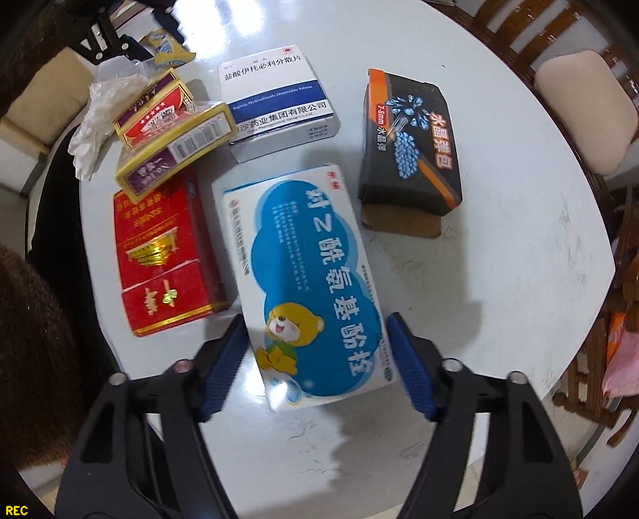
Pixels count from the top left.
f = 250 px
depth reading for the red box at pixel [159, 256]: 10.0 centimeters
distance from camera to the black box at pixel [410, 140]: 10.5 centimeters
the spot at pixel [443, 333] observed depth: 11.3 centimeters
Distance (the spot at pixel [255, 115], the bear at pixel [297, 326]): 11.0 centimeters
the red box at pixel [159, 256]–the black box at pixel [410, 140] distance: 13.5 centimeters
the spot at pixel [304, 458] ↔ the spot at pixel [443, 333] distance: 10.5 centimeters
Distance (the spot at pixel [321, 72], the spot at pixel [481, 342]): 20.2 centimeters
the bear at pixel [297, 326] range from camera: 9.6 centimeters
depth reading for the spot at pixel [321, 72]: 13.7 centimeters
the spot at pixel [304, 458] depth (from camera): 10.4 centimeters
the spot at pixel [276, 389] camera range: 9.2 centimeters
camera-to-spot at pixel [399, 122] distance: 10.6 centimeters
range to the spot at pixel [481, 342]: 11.2 centimeters
